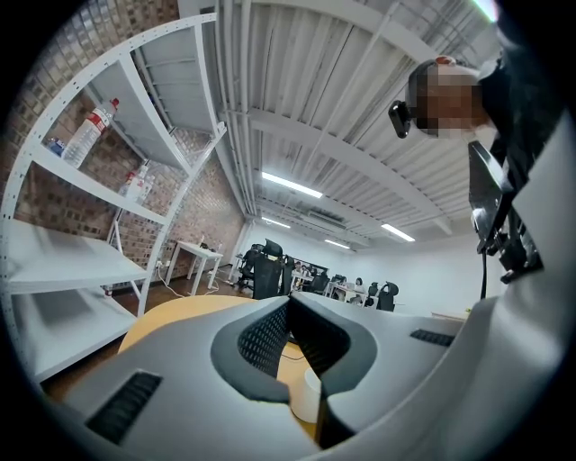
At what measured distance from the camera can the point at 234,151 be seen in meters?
1.923

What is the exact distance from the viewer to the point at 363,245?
423.8cm

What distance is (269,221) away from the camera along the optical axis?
4227mm

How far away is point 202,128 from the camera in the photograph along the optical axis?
0.842m

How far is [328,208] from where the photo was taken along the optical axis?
10.496 feet

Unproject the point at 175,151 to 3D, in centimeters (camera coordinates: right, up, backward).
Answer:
(-67.2, 46.4, -59.0)

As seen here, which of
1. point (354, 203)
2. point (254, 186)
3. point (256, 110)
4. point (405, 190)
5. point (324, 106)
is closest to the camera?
point (324, 106)

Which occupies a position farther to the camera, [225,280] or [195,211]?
[225,280]

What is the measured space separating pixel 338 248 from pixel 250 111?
4.220m

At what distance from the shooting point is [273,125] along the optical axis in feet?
4.868

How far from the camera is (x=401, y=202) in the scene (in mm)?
2339

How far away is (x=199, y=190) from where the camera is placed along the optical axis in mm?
1829

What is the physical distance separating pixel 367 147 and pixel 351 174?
2.111 ft

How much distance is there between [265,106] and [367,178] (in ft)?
6.673

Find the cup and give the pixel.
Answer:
(310,396)

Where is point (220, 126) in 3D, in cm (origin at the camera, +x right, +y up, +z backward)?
(-56.5, 84.9, -87.5)

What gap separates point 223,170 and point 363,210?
10.796 feet

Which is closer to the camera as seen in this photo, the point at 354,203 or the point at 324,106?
the point at 324,106
